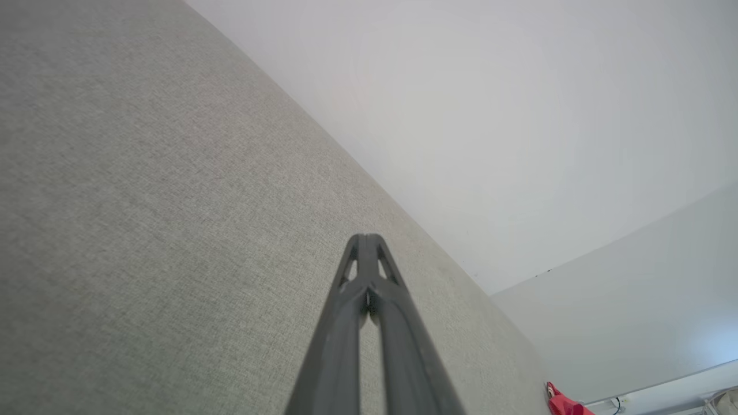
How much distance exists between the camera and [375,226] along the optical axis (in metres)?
0.35

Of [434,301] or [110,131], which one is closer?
[110,131]

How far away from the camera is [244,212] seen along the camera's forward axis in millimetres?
220

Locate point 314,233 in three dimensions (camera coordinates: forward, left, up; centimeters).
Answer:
(26.4, 5.0, -3.2)

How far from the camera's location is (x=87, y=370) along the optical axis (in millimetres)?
119

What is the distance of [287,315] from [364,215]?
0.17 m

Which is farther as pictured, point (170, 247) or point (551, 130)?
point (551, 130)

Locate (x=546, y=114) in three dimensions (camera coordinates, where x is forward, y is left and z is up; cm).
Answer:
(54.7, -34.8, 16.5)

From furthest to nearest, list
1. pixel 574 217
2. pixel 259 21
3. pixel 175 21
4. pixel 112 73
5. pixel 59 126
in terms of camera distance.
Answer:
pixel 574 217, pixel 259 21, pixel 175 21, pixel 112 73, pixel 59 126

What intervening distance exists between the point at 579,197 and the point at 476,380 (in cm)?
53.2

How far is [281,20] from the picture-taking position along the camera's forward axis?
49.6cm

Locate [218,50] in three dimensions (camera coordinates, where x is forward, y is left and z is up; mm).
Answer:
(354, 190, 189)

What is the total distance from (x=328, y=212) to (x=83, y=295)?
197 mm

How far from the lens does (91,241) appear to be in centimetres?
14.0

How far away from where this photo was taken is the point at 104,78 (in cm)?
20.2

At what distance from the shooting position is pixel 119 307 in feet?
0.45

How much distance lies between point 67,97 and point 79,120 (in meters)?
0.02

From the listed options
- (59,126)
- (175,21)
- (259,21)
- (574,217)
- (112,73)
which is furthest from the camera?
(574,217)

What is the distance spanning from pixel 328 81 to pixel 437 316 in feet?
1.49

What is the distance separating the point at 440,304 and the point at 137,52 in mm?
416

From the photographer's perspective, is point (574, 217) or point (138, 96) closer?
point (138, 96)

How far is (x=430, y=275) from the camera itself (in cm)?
39.0

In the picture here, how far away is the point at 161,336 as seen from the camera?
0.470ft
